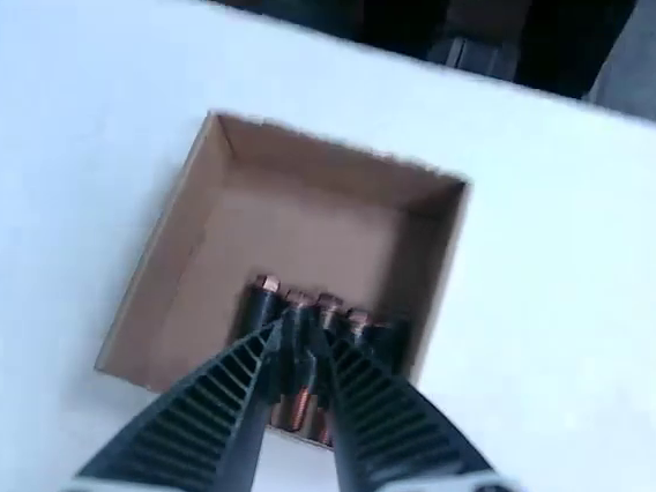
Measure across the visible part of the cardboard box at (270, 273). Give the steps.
True size: about 15.0 cm
Opposite edges: (150, 239), (434, 319)
Size in the image = sqrt((434 - 150)^2 + (319 - 239)^2) = 295 px
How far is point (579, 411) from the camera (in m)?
0.28
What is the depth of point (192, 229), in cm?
30.9
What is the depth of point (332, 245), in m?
0.32
